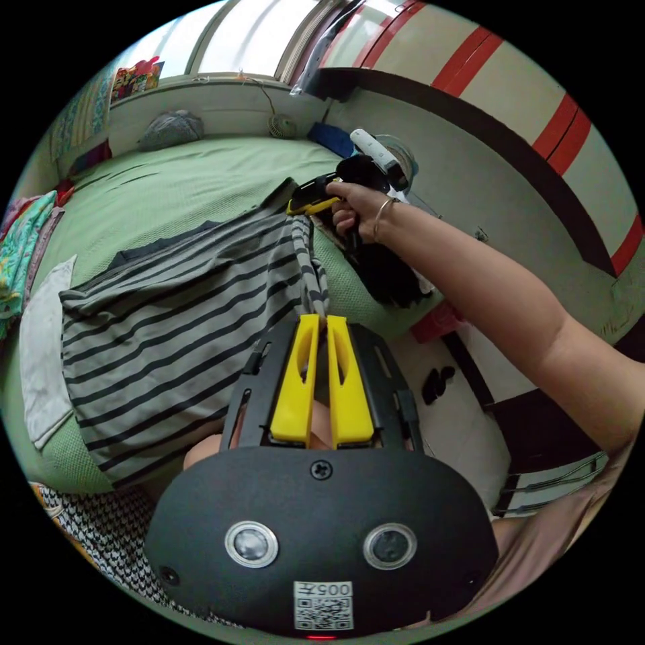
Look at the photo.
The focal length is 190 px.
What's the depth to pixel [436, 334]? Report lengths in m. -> 1.021 m
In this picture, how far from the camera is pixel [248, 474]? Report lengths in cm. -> 4.4 cm
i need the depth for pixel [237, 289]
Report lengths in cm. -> 29.6 cm
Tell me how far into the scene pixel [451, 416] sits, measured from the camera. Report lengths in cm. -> 105.4 cm
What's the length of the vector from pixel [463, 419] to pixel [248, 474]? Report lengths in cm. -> 163.9 cm
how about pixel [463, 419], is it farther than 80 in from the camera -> no
